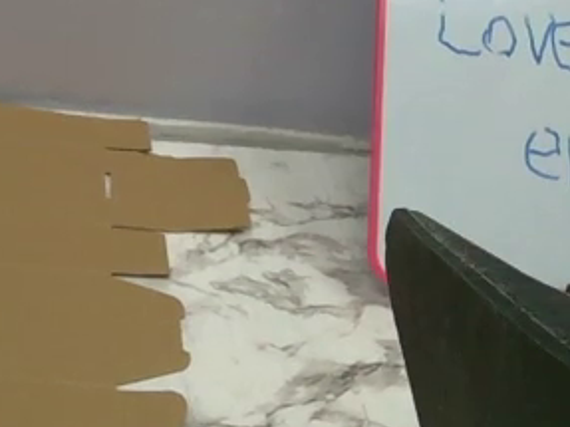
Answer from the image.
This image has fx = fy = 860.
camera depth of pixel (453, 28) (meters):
0.632
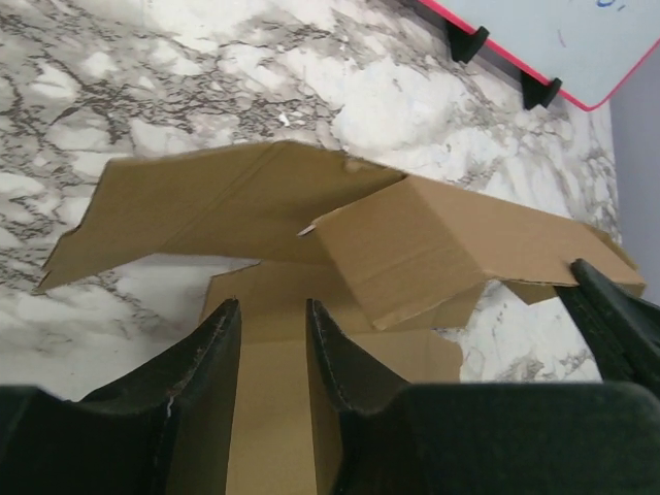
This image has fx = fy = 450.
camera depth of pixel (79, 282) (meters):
0.192
